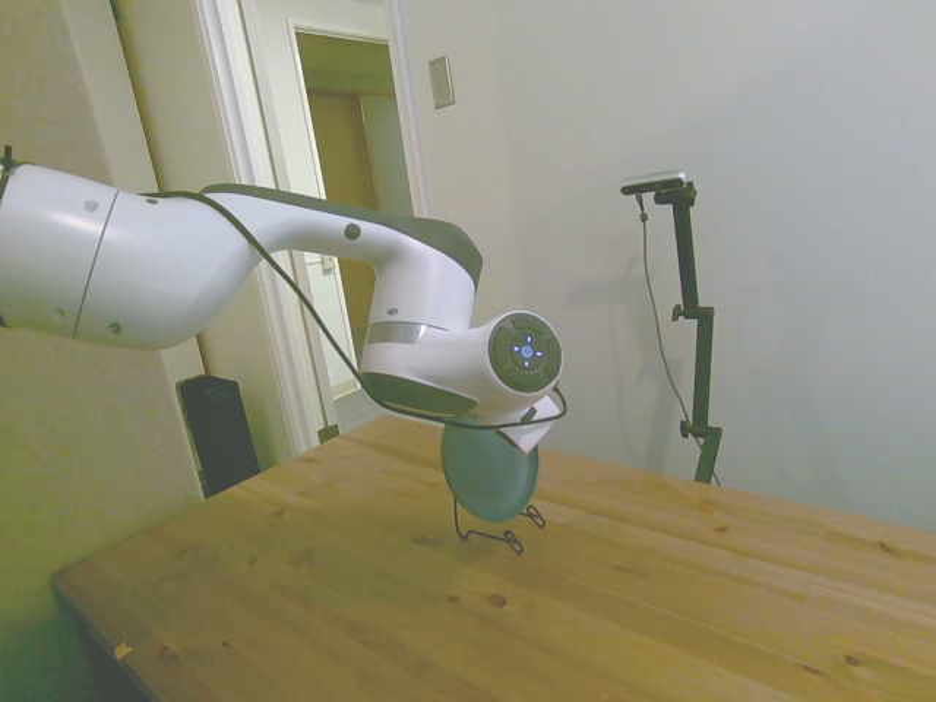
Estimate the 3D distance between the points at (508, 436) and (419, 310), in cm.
18.9
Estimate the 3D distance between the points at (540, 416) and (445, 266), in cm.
20.8
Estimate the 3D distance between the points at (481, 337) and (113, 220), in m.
0.272
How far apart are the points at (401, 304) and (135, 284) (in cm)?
20.5
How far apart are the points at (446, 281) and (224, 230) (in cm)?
18.7
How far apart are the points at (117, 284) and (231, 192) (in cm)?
11.3
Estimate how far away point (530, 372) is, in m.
0.476
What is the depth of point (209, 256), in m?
0.405
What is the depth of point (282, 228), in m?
0.453
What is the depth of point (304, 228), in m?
0.467
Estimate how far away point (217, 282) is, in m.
0.411
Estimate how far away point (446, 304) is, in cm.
51.1
